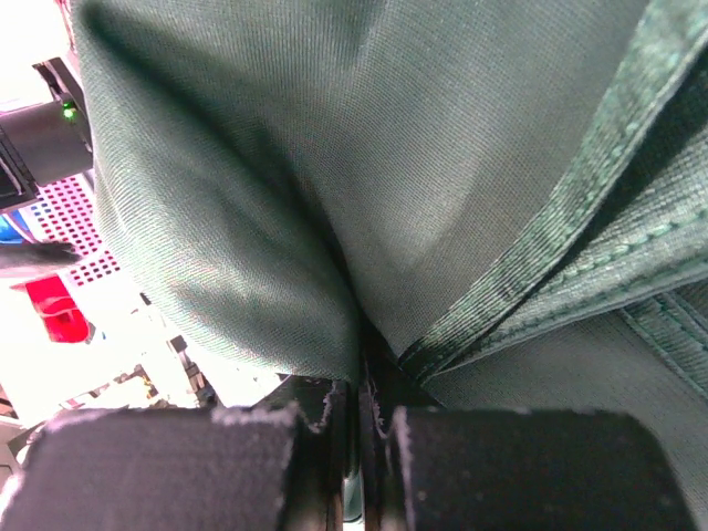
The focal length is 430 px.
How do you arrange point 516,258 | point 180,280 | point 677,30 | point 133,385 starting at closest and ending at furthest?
point 677,30, point 516,258, point 180,280, point 133,385

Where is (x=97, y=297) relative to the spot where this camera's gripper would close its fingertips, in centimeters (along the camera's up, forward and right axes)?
(-2.2, 52.2, -40.6)

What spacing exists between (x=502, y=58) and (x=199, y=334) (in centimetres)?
8.0

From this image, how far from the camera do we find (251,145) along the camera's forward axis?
0.10 meters

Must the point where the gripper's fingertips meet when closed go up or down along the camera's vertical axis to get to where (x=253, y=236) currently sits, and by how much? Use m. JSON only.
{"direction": "up", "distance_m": 0.027}

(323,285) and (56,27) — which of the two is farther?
(56,27)

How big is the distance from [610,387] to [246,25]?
0.10 meters

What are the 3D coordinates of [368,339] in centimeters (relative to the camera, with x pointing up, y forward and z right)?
(-1.8, 11.7, 0.3)

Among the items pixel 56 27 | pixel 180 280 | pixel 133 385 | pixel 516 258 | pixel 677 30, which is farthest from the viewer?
pixel 133 385

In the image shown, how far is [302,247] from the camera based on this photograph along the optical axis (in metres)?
0.10

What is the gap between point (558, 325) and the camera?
0.245ft

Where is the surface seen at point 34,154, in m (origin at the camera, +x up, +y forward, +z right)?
(0.098, 0.363, -0.274)

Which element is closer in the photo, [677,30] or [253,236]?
[677,30]

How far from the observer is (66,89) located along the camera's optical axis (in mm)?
374

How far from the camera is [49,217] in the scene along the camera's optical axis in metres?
0.66

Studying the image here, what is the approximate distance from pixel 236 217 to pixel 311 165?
2.2 cm

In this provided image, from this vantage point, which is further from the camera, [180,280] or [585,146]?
[180,280]

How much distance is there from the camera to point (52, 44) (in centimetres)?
31.8

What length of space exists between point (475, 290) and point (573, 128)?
0.106 feet

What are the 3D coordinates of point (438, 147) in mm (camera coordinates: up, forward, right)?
(22, 79, 15)

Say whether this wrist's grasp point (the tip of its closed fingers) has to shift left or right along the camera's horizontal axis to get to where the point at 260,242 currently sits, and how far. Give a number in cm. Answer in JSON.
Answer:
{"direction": "left", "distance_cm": 2.0}

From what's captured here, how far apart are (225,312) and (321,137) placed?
44 millimetres

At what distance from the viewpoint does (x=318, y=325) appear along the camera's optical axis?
9.9 centimetres

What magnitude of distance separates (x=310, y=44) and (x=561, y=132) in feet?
0.16

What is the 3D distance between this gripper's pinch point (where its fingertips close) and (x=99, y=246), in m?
0.67

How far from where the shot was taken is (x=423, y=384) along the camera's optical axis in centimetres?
10.4

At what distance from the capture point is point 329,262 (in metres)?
0.11
